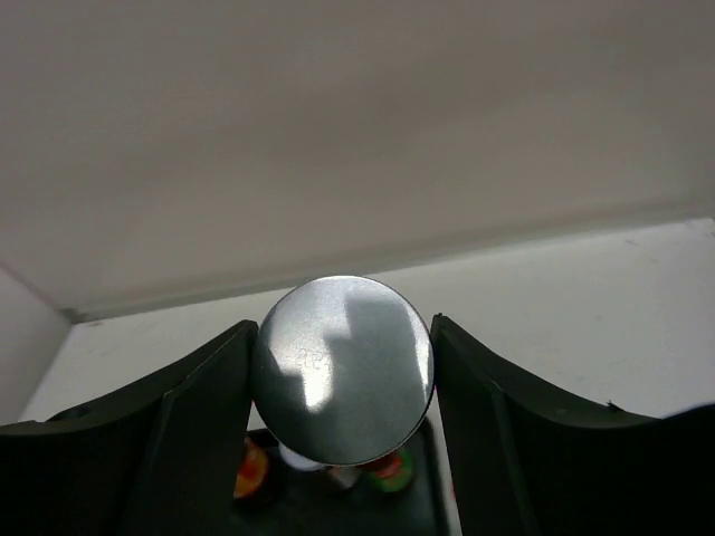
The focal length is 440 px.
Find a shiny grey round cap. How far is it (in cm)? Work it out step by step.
Position in the image: (343, 365)
Edge pixels: (341, 276), (341, 465)
Span in pixels = 465 - 276 = 189 px
Real span ≈ 5.6 cm
Depth = focal length * real span / span in pixels = 440 * 5.6 / 189 = 13.0 cm
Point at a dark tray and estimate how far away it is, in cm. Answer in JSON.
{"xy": [306, 508], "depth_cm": 49.7}
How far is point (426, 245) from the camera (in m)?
0.697
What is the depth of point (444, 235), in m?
0.678
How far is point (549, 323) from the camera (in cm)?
56.3
